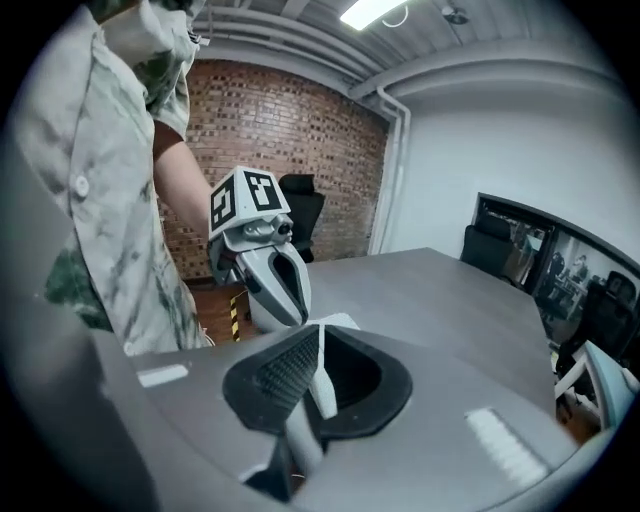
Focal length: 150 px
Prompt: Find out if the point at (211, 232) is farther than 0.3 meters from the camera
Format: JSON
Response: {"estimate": false}

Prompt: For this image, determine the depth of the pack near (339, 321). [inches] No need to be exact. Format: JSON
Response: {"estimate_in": 9}

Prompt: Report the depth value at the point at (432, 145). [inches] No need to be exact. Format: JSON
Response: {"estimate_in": 50}

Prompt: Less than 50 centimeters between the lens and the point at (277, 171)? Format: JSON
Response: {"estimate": false}

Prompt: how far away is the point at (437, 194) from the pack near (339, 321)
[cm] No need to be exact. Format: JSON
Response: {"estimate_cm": 183}

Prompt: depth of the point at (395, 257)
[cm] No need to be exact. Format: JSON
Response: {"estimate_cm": 66}

